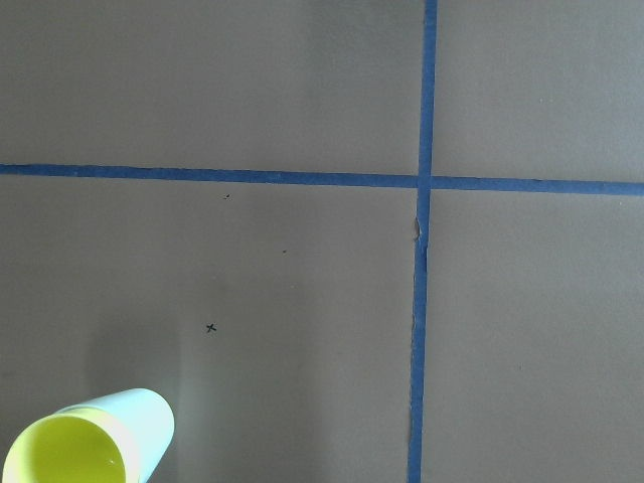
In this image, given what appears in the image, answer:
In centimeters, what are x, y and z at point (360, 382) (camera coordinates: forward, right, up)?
(36.3, 2.9, -11.1)

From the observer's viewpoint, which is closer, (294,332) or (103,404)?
(103,404)

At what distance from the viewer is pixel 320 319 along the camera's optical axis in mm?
367

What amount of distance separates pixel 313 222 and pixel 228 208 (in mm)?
70

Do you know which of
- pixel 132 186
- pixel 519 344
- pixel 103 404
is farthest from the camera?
pixel 132 186

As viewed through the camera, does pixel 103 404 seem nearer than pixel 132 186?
Yes

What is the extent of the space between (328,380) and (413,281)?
0.336ft

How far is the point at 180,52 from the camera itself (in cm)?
38.6

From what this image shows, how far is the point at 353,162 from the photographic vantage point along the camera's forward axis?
37.3cm

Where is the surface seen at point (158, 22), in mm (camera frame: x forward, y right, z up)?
(389, -138, 182)

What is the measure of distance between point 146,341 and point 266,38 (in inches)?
10.44

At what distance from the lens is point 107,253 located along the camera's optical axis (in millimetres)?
379

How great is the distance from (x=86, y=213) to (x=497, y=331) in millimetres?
343

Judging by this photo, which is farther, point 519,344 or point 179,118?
point 179,118

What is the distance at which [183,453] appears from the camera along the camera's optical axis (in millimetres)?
367

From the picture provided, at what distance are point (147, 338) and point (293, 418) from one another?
13.3 cm

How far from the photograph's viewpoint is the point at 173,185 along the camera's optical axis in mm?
380

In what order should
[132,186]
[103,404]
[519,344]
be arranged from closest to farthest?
[103,404] → [519,344] → [132,186]

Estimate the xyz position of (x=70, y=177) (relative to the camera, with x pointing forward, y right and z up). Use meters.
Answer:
(0.385, -0.209, 0.052)

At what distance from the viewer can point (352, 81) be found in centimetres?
37.7

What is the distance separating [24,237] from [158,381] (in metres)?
0.163

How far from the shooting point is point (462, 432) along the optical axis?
1.170 feet

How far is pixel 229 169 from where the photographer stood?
378 millimetres
